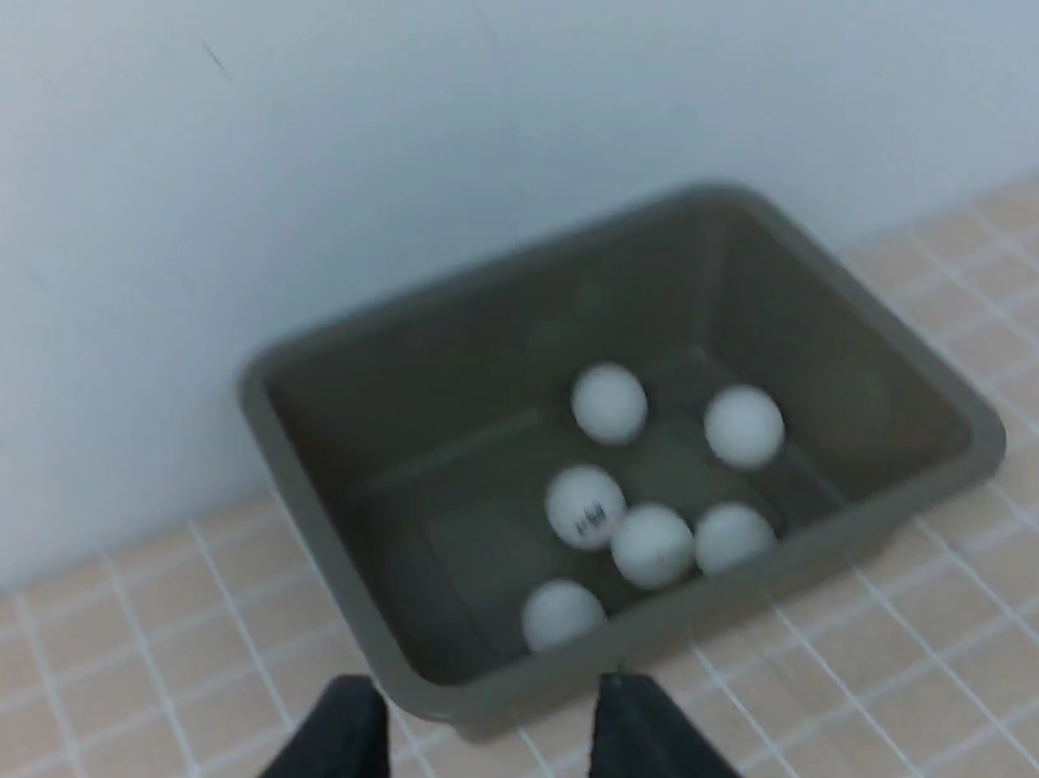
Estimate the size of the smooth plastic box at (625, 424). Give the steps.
True size ≈ 30.9 cm
Edges: (319, 567), (883, 306)
Size in the image = √((883 − 319)² + (567 − 306)²) = 621 px
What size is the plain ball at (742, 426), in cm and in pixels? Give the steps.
True size ≈ 4.6 cm
Edges: (714, 398), (773, 457)
Size in the image = √((773 − 714)² + (457 − 398)²) = 83 px
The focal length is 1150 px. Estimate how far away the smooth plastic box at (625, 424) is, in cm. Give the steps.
Distance = focal length × true size / size in the image = 1150 × 30.9 / 621 = 57.2 cm
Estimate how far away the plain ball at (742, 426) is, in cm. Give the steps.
Distance = focal length × true size / size in the image = 1150 × 4.6 / 83 = 63.7 cm
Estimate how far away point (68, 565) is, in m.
0.628
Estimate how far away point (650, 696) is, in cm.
10.9
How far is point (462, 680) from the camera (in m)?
0.566
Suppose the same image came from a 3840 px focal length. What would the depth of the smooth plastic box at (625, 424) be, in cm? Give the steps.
Distance = focal length × true size / size in the image = 3840 × 30.9 / 621 = 191.1 cm
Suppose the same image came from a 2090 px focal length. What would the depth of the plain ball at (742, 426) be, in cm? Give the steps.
Distance = focal length × true size / size in the image = 2090 × 4.6 / 83 = 115.8 cm
